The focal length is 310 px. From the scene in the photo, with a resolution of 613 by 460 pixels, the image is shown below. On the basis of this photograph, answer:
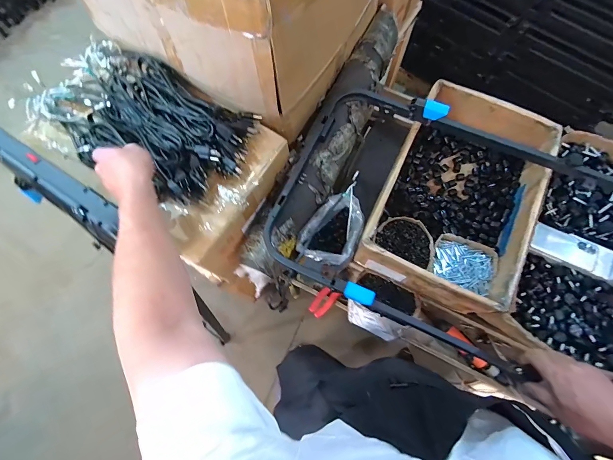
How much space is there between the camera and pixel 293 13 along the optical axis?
0.533m

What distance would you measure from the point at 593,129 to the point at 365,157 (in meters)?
1.204

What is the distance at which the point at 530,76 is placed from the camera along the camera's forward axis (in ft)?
4.536

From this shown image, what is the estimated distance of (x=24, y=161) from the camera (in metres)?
0.561

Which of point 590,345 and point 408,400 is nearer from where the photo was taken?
point 408,400

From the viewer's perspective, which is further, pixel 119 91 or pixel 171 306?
pixel 119 91

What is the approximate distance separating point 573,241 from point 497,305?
337 millimetres

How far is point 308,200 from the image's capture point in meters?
0.761

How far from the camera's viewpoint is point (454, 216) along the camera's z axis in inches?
34.38

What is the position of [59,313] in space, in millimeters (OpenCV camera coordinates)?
(-1223, 414, 1527)

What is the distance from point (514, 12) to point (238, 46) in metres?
1.343

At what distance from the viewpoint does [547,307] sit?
76.4 cm

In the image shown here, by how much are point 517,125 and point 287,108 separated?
2.053 ft

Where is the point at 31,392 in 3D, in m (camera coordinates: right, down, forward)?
(-1.276, 0.754, 1.428)

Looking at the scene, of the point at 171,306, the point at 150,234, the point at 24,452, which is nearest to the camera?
the point at 171,306

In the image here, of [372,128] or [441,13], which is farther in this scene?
[441,13]

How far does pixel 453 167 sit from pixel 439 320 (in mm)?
456

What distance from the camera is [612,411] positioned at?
0.418m

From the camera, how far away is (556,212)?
2.744ft

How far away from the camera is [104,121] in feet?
2.246

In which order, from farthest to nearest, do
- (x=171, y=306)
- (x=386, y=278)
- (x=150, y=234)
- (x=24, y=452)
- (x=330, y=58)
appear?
(x=24, y=452) > (x=386, y=278) > (x=330, y=58) > (x=150, y=234) > (x=171, y=306)

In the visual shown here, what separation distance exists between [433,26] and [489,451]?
72.88 inches

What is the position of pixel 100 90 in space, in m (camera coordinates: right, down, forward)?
(-0.495, -0.335, 0.738)
